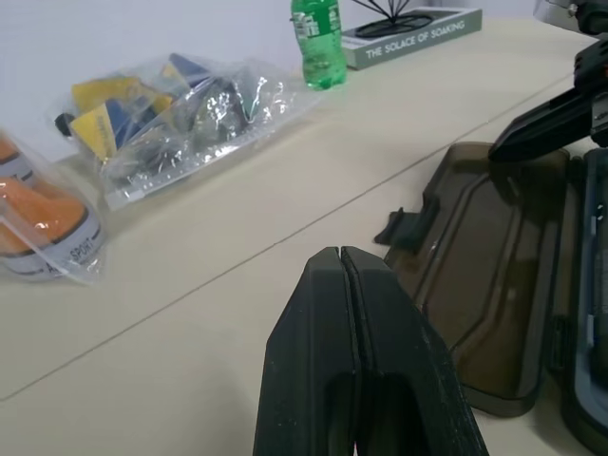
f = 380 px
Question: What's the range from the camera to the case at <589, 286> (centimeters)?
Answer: 16

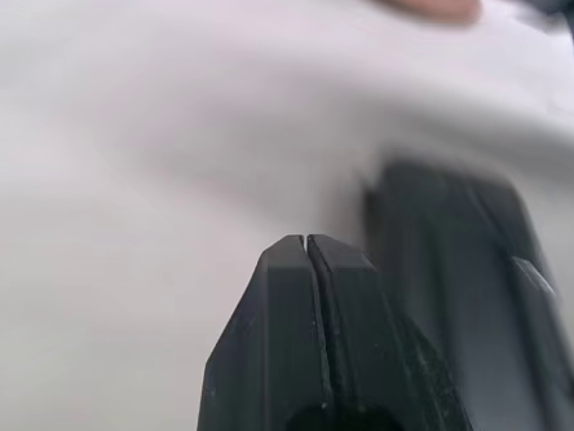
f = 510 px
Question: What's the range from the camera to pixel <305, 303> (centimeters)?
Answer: 7

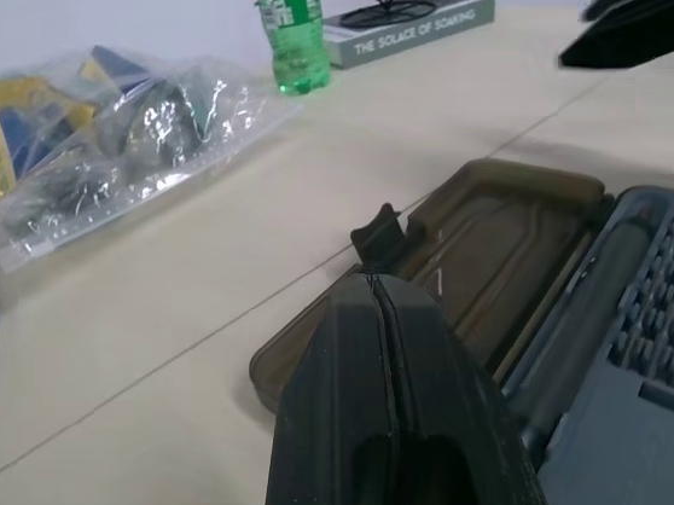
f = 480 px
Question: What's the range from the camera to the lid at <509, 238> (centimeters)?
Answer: 25

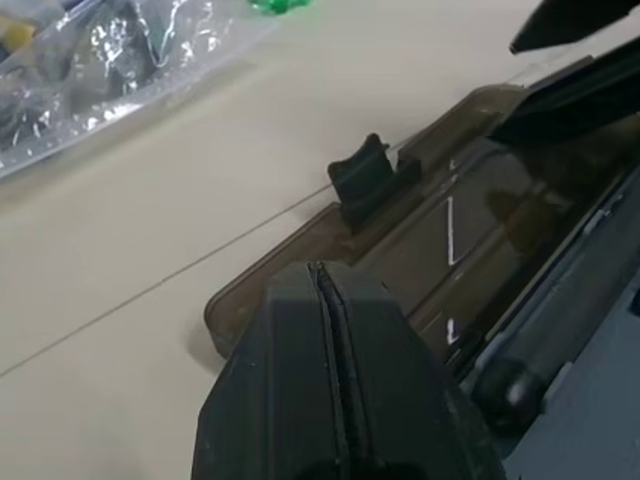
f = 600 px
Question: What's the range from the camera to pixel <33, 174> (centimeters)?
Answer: 35

